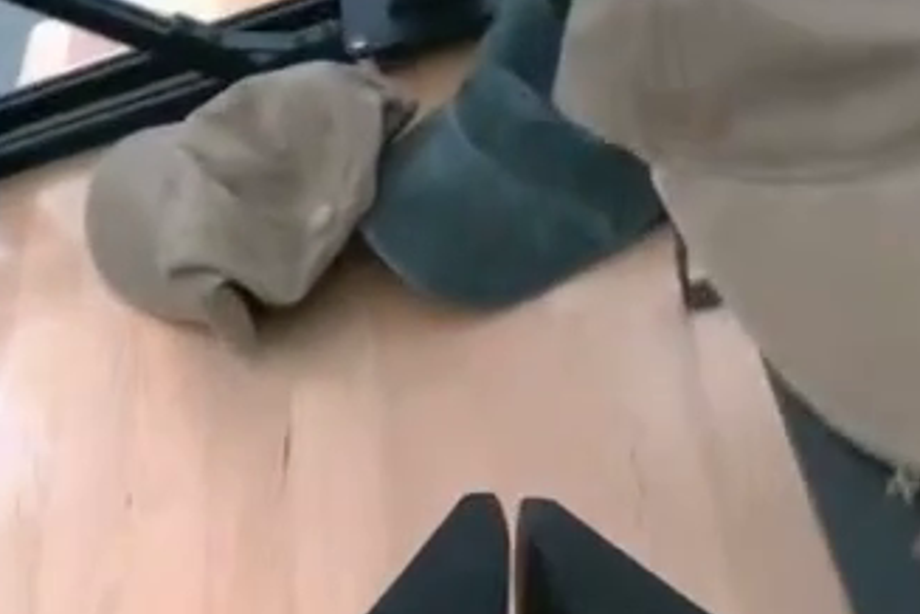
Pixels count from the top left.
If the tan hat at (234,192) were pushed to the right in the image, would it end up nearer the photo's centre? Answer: Yes
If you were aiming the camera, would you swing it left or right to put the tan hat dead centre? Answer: Left
